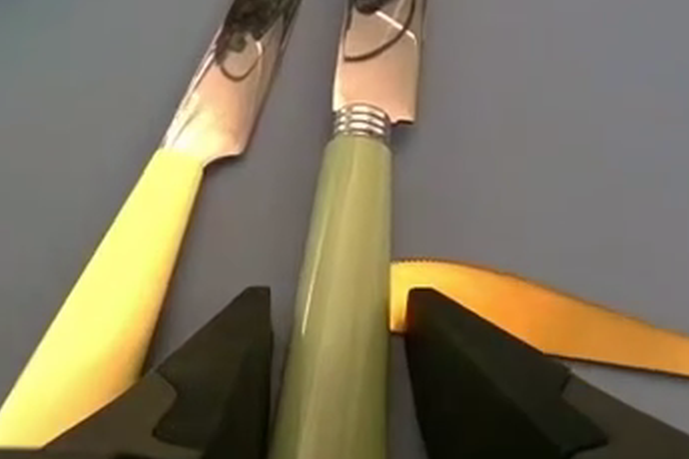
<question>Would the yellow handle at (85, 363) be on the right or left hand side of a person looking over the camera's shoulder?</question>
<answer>left</answer>
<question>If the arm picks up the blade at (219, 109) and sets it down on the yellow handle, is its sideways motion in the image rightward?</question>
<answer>no</answer>
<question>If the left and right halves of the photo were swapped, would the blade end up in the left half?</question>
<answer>no</answer>
